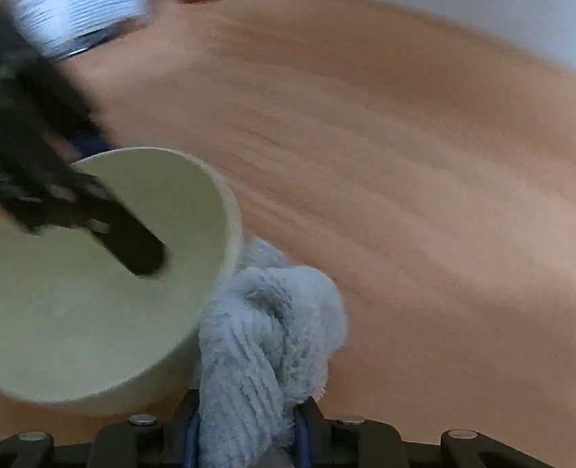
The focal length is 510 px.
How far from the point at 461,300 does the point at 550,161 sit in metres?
0.127

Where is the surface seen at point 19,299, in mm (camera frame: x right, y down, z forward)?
(-124, 28, 209)

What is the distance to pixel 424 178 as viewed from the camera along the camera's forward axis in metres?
0.303

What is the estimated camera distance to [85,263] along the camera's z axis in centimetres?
22.9

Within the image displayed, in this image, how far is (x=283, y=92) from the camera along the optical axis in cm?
37.7

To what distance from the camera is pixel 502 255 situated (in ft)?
0.857

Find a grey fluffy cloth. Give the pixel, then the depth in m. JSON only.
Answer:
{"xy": [269, 346], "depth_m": 0.119}

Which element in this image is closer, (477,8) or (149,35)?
(477,8)

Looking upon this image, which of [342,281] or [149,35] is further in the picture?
[149,35]

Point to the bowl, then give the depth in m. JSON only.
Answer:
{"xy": [92, 305], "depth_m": 0.226}

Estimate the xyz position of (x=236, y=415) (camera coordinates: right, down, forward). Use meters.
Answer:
(-0.011, 0.040, 0.106)

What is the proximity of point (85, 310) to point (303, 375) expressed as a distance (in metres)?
0.146

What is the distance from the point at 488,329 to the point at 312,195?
0.132m

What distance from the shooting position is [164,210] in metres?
0.218

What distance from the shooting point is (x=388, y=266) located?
0.268 meters

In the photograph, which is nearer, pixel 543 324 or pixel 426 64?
pixel 543 324

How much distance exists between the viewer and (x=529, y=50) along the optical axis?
0.317 m

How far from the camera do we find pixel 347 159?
322mm
